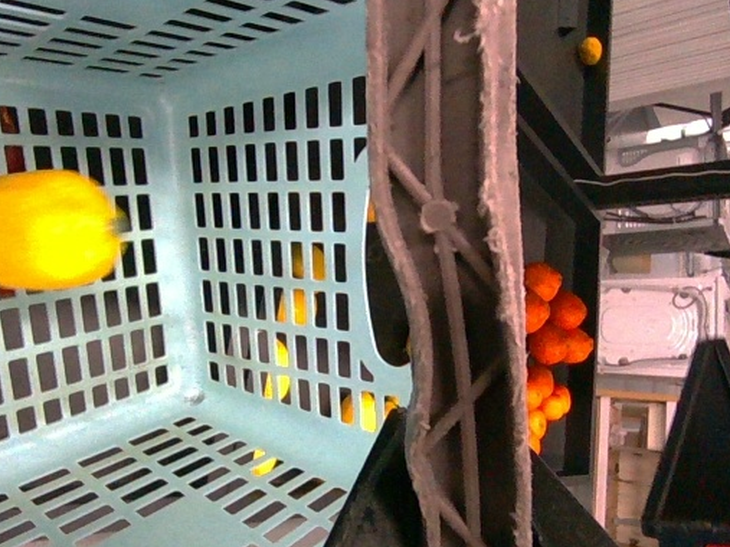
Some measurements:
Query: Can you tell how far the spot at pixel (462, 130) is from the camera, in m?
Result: 0.070 meters
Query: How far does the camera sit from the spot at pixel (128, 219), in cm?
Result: 34.8 centimeters
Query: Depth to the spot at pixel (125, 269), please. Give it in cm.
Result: 34.9 centimeters
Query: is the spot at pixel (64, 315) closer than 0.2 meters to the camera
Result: Nope
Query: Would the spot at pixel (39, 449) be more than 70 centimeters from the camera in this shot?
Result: Nope
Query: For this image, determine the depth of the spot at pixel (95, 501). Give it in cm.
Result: 28.6 centimeters
